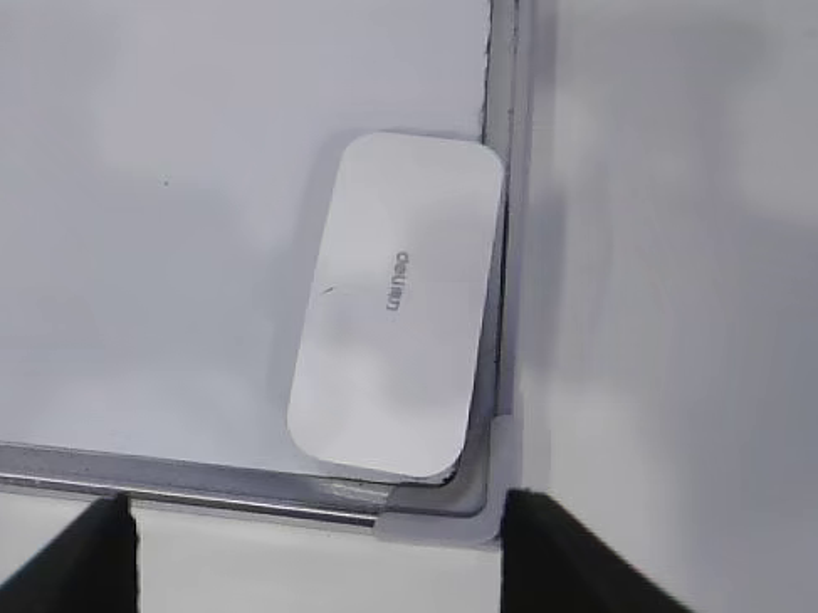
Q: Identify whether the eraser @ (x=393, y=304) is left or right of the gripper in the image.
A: right
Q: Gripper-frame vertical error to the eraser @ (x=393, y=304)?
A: down by 2.6 cm
